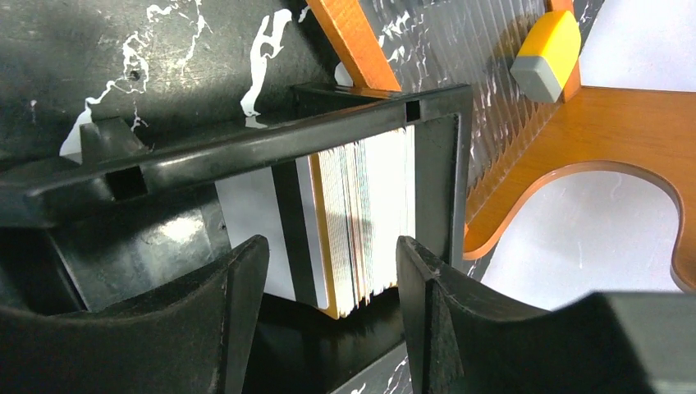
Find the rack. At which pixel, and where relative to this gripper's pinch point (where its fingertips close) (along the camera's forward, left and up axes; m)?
(591, 123), offset (0.132, -0.202, 0.079)

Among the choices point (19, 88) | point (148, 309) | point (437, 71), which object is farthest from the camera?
point (437, 71)

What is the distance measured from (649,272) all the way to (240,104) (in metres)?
0.354

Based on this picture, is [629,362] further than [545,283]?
No

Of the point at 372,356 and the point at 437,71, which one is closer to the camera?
the point at 372,356

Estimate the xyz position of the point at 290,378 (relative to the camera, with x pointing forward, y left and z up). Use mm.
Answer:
(154, 25, -77)

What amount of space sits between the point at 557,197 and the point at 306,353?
327mm

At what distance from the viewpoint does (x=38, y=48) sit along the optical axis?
12.0 centimetres

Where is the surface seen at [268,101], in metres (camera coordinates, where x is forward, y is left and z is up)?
(0.173, 0.039, 0.048)

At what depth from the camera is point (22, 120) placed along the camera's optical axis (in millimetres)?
123

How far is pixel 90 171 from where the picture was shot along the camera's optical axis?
0.076 metres

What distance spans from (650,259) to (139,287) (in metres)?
0.384

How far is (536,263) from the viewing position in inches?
14.67

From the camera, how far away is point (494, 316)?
0.062m

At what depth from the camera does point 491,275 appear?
38.9cm

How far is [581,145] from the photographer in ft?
0.896

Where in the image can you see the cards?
[365,213]

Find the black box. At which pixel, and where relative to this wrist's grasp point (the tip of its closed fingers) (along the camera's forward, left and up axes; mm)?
(246, 139), offset (-54, 20, 34)

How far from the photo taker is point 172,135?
14.8 centimetres

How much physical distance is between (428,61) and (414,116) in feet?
0.371
